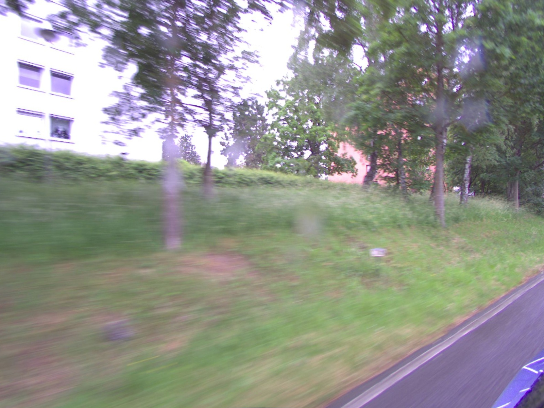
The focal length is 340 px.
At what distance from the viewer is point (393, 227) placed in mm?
10179

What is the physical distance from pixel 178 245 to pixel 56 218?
1.79 meters

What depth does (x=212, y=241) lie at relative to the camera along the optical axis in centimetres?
612

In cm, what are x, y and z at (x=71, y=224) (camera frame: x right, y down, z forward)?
(-318, 31, 526)

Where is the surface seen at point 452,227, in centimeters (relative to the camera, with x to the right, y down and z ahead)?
(632, 81, 1201)

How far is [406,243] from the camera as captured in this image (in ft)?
30.4

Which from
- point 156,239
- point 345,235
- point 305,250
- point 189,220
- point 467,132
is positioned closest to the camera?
point 156,239

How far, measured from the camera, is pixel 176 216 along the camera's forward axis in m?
5.32

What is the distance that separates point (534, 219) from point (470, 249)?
15.2m

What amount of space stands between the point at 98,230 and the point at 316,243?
14.5 feet

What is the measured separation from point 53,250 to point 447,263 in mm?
8409

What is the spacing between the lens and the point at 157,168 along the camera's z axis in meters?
16.5

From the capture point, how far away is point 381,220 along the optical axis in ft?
32.8

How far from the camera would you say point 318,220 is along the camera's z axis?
8.50 meters

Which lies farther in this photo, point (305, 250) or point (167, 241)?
point (305, 250)

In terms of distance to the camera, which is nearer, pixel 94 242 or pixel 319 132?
pixel 94 242

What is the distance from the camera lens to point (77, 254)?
14.9 ft

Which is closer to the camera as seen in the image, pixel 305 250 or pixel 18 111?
pixel 305 250

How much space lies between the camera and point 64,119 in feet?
66.7

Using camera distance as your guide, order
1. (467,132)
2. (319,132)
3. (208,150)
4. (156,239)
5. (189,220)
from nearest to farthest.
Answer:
(156,239) → (189,220) → (208,150) → (467,132) → (319,132)

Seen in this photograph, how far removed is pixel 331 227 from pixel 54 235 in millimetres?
6024

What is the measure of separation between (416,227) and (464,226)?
3939 millimetres

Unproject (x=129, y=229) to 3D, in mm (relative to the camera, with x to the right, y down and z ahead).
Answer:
(-2203, 381, 5152)
